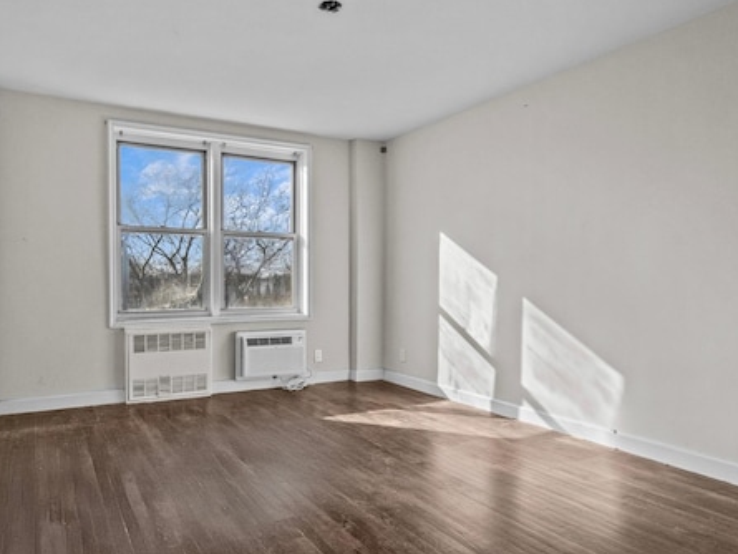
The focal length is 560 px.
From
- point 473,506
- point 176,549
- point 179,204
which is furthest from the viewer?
point 179,204

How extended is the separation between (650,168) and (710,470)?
1763 mm

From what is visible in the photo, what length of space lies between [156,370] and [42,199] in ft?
5.46

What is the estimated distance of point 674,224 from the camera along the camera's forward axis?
3402mm

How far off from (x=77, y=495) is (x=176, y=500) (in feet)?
1.70

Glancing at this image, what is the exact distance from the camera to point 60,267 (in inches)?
173

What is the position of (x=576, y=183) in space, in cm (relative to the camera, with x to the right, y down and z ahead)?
(141, -64, 398)

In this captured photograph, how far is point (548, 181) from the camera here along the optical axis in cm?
418

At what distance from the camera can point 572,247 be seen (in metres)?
3.99

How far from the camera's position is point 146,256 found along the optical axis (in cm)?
491

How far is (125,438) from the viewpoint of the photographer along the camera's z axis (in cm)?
362

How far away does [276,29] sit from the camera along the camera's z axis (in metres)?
3.29

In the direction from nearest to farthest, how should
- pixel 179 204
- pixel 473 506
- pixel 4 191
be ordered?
pixel 473 506 < pixel 4 191 < pixel 179 204

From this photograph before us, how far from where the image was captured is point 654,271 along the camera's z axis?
3.50 m

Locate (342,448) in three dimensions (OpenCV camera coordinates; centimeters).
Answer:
(-17, 110, 354)

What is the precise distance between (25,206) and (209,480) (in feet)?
9.22

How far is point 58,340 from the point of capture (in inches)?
172

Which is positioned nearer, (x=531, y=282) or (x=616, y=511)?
(x=616, y=511)

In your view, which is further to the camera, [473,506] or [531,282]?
[531,282]

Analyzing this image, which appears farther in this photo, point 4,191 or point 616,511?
point 4,191

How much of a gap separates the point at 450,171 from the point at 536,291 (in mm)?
1452

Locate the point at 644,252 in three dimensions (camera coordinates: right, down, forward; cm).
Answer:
(167, -14, 356)

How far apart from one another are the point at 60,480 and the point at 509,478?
95.6 inches
